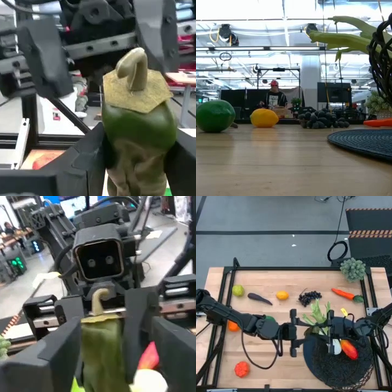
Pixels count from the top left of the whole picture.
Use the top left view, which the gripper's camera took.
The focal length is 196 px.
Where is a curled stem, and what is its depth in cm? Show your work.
Pixel: (140, 74)
Edge pixels: (116, 69), (147, 69)
Size in pixels = 147 - 116 = 31 px
Real size ≈ 1.2 cm
Distance = focal length × real size / size in pixels = 196 × 1.2 / 31 = 7.6 cm
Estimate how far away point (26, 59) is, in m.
0.14
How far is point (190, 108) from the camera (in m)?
3.52
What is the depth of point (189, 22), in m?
0.16
